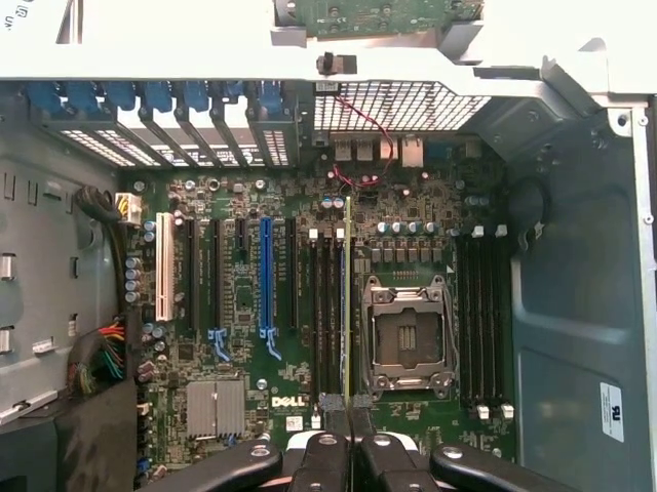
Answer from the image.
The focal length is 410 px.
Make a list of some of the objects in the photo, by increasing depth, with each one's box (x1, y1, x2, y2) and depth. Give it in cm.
metal computer case: [0, 46, 657, 491]; 25.4 cm
black cable bundle: [74, 186, 127, 313]; 27.4 cm
black cable bundle: [67, 317, 125, 397]; 29.0 cm
green circuit board: [124, 147, 515, 471]; 32.2 cm

